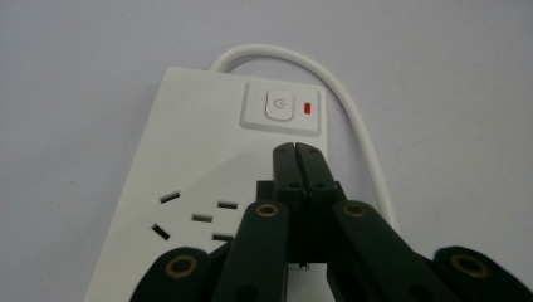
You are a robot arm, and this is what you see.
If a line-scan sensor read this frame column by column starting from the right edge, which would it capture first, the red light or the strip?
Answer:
the red light
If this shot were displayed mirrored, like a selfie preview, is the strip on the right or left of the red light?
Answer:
right
